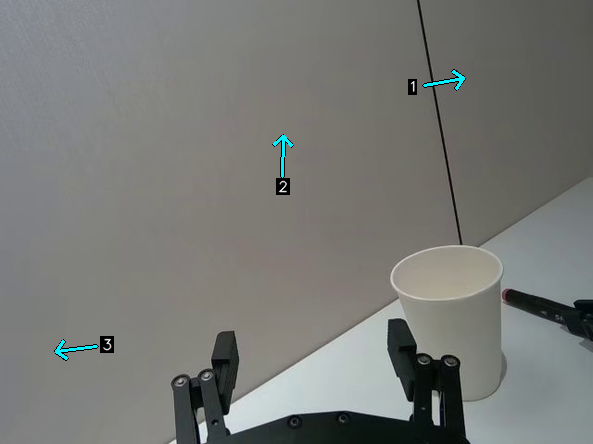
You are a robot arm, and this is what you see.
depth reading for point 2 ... 382mm.
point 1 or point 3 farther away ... Point 1.
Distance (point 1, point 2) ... 278mm.
